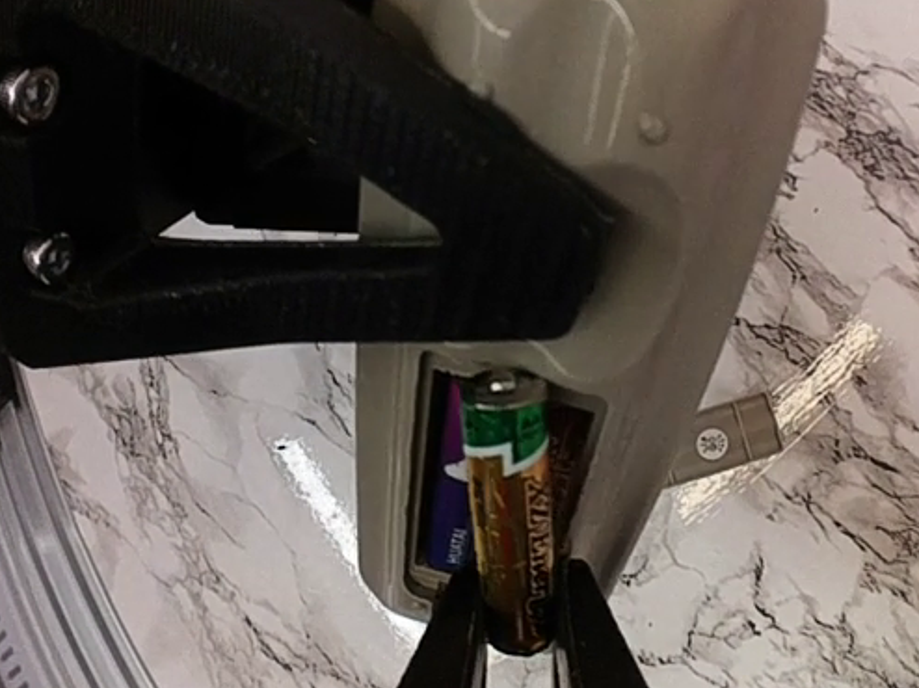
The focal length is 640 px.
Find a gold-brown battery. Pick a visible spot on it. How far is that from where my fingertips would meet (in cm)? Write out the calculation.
Where the fingertips would meet: pixel (518, 588), depth ≈ 9.4 cm
Gold-brown battery: pixel (516, 534), depth ≈ 8.1 cm
Forward = object depth − fingertip depth = 8.1 − 9.4 = -1.3 cm
Right of the fingertips ≈ -0.1 cm
Down from the fingertips ≈ -1.6 cm
Straight-line distance = √(forward² + right² + down²) = √((-1.3)² + (-0.1)² + (-1.6)²) = 2.1 cm
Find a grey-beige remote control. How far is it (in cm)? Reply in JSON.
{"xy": [668, 106], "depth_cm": 5.7}
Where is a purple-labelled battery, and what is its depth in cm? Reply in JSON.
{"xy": [441, 506], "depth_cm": 9.4}
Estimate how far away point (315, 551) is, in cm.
23.2
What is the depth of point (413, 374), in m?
0.081
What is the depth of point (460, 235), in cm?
6.2
